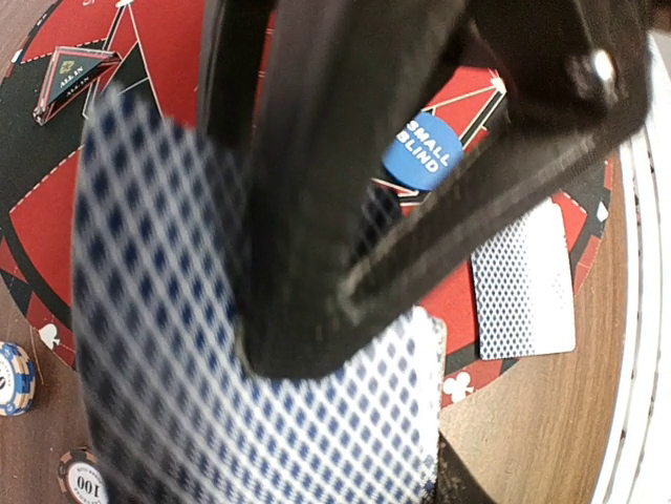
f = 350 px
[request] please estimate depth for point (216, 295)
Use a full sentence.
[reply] Point (216, 295) has a depth from the camera of 45 millimetres.
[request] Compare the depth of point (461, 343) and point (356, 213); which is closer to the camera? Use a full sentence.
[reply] For point (461, 343) versus point (356, 213), closer to the camera is point (356, 213).
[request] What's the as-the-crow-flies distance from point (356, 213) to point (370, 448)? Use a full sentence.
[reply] Measured point to point, point (356, 213) and point (370, 448) are 42 millimetres apart.
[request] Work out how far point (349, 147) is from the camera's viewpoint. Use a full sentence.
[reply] Along the camera's viewing axis, point (349, 147) is 29 millimetres out.
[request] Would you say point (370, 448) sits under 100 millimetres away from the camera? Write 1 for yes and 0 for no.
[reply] 1
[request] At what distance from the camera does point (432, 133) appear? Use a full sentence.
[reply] Seen from the camera, point (432, 133) lies at a depth of 180 millimetres.
